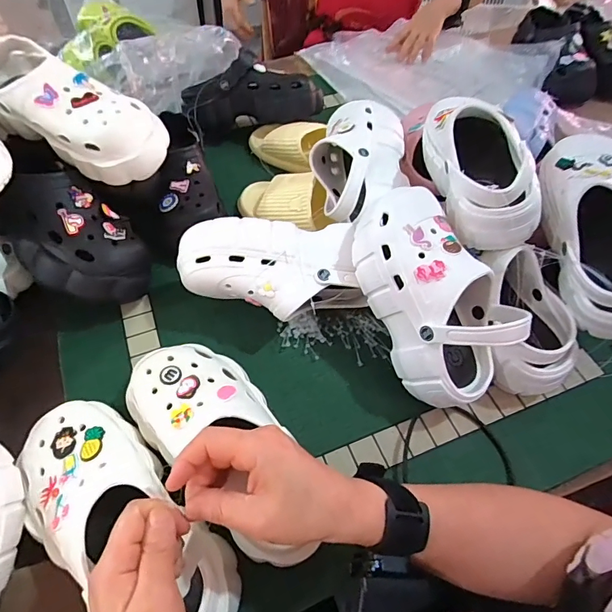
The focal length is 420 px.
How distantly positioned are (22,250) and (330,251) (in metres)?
0.38

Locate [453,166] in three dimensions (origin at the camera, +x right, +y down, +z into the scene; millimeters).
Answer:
(169, -161, 489)

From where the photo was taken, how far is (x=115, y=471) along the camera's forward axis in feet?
1.23

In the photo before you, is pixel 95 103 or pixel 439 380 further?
pixel 95 103

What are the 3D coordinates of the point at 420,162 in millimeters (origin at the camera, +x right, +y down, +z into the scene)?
(166, -208, 617)

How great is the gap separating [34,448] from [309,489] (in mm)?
293

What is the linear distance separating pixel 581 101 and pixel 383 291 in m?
0.74

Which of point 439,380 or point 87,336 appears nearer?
point 439,380

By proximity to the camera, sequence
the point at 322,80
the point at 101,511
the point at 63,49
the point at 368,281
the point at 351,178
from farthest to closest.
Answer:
the point at 63,49 → the point at 322,80 → the point at 351,178 → the point at 368,281 → the point at 101,511

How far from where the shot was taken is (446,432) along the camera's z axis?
49.5 centimetres

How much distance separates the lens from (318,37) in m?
1.14

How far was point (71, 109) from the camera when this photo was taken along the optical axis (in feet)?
1.63

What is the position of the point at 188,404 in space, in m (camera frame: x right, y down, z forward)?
(-0.115, 0.097, 0.418)

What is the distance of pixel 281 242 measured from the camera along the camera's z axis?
51.6cm

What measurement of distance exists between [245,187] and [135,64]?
0.834 ft

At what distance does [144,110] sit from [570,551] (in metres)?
0.63

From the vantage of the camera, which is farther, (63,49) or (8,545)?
(63,49)

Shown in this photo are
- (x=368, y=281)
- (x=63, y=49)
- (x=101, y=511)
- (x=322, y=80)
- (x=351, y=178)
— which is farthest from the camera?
(x=63, y=49)

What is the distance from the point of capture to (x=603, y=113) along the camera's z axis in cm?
87.8

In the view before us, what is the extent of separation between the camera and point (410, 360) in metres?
0.47

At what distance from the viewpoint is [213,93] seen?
724mm

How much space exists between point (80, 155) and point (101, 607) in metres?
0.47

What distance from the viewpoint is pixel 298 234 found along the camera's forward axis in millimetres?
529
